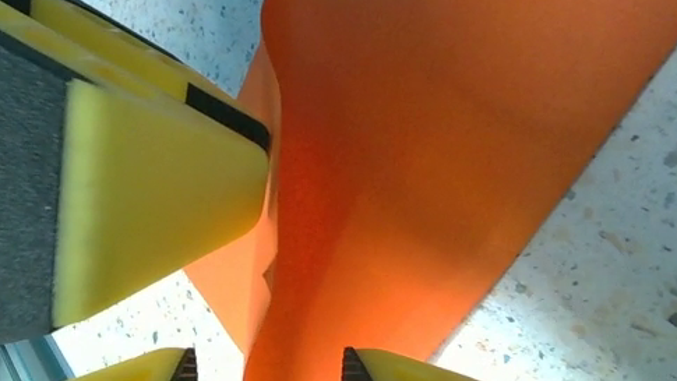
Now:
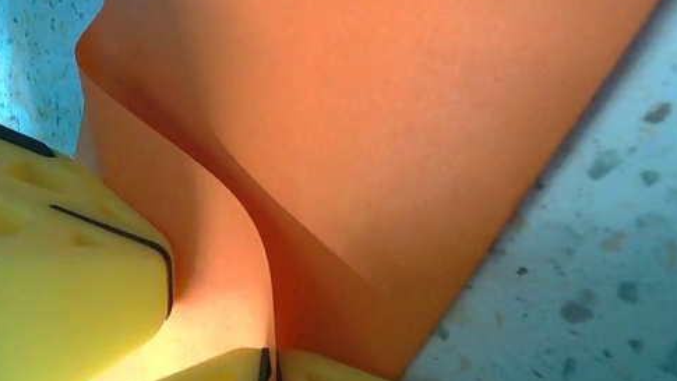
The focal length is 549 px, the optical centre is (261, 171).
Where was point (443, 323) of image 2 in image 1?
[572, 186]
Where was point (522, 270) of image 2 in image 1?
[635, 137]
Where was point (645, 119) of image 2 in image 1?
out of view
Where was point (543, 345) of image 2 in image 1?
[650, 187]
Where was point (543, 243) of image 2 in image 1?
[651, 116]
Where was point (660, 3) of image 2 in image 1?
out of view
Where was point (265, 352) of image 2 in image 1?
on the gripper
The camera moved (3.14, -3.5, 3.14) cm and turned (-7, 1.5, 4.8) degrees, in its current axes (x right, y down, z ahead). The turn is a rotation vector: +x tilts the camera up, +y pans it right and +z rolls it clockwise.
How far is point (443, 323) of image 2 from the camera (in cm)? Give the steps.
Match in image 1: (572, 186)
Lens distortion: small
Without the rotation = (572, 186) rotated by (7, -1.5, -4.8) degrees = (553, 94)
Disparity in y = 94 − 323 = -229 px
Pixels from centre = 94 − 171 = -77 px
Depth = (focal length × move down − pixels from centre × move ahead) / disparity = (549 × (-3.5) − (-77) × 3.14) / (-229) = (-1921.5 − (-241.78)) / (-229) = -1679.72 / (-229) = 7.3 cm
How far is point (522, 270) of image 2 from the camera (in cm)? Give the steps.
Match in image 1: (635, 137)
Lens distortion: small
Without the rotation = (635, 137) rotated by (7, -1.5, -4.8) degrees = (614, 39)
Disparity in y = 39 − 270 = -231 px
Pixels from centre = 39 − 171 = -132 px
Depth = (focal length × move down − pixels from centre × move ahead) / disparity = (549 × (-3.5) − (-132) × 3.14) / (-231) = (-1921.5 − (-414.48)) / (-231) = -1507.02 / (-231) = 6.5 cm
